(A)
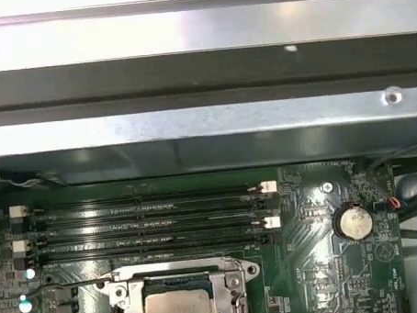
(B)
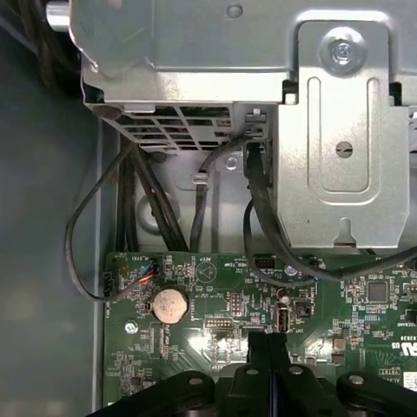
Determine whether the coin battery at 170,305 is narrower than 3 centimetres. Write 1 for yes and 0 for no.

1

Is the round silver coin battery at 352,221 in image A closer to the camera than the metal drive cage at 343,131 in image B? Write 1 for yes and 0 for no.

0

